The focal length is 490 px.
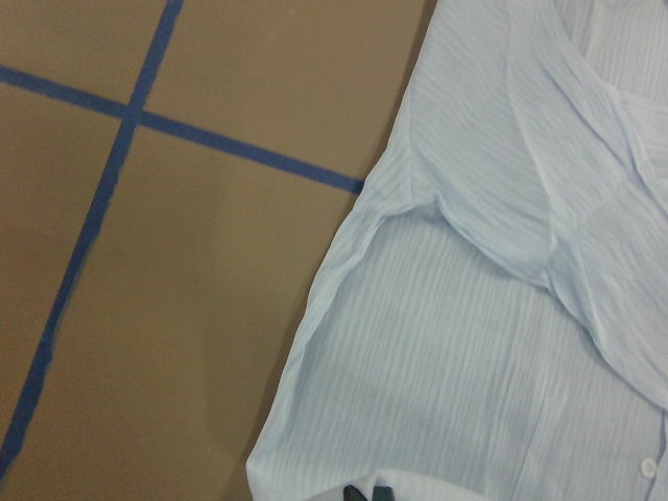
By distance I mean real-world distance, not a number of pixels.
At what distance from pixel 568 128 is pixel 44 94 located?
34.9 centimetres

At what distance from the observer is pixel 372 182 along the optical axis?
1.034 ft

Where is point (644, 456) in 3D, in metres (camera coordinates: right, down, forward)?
(0.208, 0.136, 0.323)

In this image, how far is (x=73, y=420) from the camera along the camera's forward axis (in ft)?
0.86

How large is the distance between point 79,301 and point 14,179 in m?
0.08

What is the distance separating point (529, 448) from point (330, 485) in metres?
0.13

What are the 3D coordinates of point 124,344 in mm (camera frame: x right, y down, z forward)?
(-118, 52, 273)

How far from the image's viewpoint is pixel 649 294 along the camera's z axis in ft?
1.12

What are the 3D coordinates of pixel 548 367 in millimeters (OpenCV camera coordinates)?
(141, 76, 321)

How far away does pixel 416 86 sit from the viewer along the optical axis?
0.34 metres

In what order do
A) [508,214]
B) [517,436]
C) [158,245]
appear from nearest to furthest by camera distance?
[158,245]
[517,436]
[508,214]

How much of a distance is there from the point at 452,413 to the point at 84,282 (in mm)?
233

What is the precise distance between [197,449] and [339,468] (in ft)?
0.27

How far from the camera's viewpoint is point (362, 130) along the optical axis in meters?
0.32

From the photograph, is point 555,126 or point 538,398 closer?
point 538,398

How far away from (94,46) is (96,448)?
0.24 m

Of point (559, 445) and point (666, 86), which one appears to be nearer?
point (559, 445)

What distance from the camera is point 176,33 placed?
308 mm

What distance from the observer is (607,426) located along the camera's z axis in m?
0.32

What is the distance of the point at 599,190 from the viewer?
0.35 meters

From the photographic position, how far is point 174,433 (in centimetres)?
27.1

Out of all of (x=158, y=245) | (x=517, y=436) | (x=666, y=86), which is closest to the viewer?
(x=158, y=245)

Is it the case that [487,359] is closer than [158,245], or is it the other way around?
[158,245]
